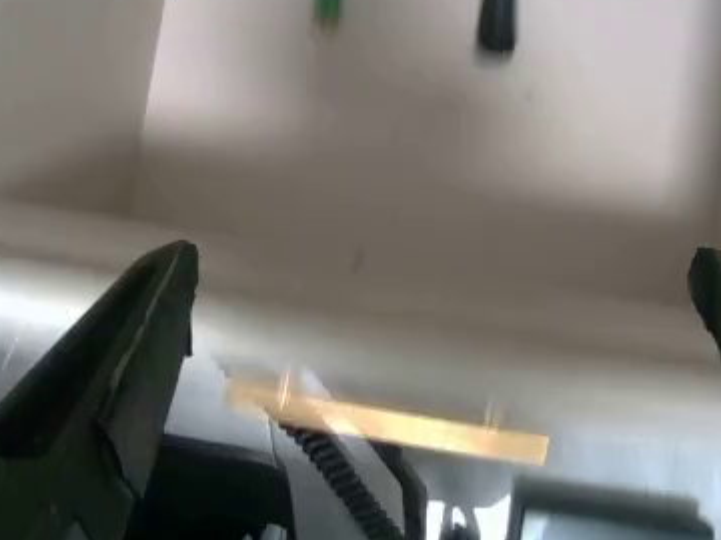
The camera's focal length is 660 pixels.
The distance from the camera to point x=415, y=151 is 0.380 m.
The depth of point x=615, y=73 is 0.368 m.
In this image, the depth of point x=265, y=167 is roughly 0.389 m.
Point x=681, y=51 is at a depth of 0.363 m.
